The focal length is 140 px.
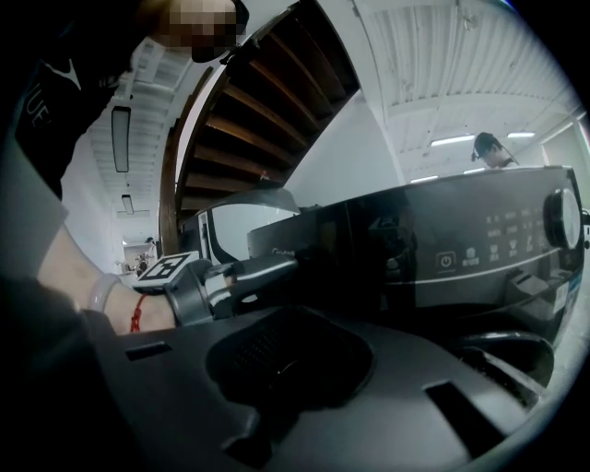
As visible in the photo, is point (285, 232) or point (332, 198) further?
point (332, 198)

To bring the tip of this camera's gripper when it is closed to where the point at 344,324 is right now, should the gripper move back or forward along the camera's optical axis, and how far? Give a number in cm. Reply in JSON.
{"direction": "back", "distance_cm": 3.2}

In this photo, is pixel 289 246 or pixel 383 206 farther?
pixel 289 246

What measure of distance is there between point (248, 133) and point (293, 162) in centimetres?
75.1

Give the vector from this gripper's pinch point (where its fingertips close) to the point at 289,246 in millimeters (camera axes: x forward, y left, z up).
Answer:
(68, 2, 42)

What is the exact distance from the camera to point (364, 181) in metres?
1.410

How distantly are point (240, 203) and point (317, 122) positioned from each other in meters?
1.689

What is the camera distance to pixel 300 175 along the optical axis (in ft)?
5.736

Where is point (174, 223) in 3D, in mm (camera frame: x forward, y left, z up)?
(1093, 1172, 139)

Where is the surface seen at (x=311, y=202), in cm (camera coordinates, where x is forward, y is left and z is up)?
(173.9, -19.6, 45.5)

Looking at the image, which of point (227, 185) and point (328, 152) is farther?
point (328, 152)

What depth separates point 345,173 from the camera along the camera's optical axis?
4.899 feet

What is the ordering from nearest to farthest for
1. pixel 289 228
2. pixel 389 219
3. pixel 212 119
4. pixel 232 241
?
pixel 389 219 → pixel 289 228 → pixel 232 241 → pixel 212 119

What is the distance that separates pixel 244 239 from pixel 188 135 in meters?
1.381

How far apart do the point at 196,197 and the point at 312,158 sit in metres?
1.445

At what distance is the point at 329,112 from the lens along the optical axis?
1364mm

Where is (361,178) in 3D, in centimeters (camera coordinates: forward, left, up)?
(142.1, -74.9, 67.6)

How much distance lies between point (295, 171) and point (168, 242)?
1696 millimetres

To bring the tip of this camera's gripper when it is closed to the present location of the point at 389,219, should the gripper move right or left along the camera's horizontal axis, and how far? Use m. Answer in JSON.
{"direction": "right", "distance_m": 0.094}

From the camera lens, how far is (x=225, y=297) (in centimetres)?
12.2

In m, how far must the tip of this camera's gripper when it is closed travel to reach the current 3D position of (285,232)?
0.094

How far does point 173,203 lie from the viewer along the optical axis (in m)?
1.094

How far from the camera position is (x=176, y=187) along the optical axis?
1.100 m

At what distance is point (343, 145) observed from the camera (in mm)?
1438

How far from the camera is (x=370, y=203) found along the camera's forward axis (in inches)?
4.87

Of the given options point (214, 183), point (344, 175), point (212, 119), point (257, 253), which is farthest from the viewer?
point (344, 175)

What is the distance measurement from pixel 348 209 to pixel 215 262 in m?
0.577
